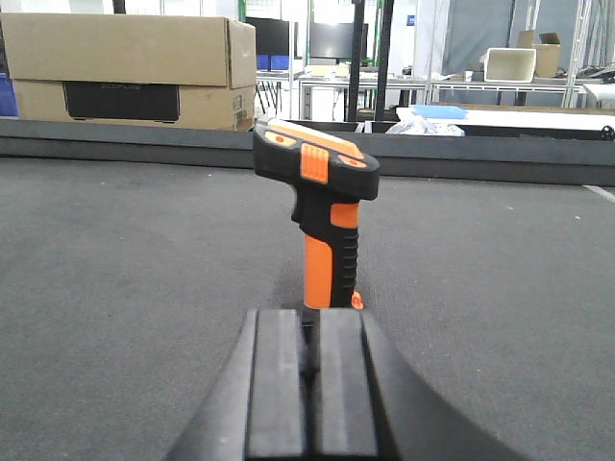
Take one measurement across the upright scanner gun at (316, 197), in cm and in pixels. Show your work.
Actual size ≈ 15.0 cm
Endpoints: (316, 130), (316, 308)
Size in pixels = 308 − 130 = 178 px
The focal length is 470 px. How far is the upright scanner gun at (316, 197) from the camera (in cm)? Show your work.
Distance = focal length × actual size ÷ size in pixels = 470 × 15.0 ÷ 178 = 39.6 cm
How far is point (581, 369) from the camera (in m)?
0.38
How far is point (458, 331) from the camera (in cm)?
43.3
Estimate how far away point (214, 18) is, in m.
0.94
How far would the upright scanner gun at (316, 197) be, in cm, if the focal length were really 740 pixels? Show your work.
Distance = focal length × actual size ÷ size in pixels = 740 × 15.0 ÷ 178 = 62.4 cm
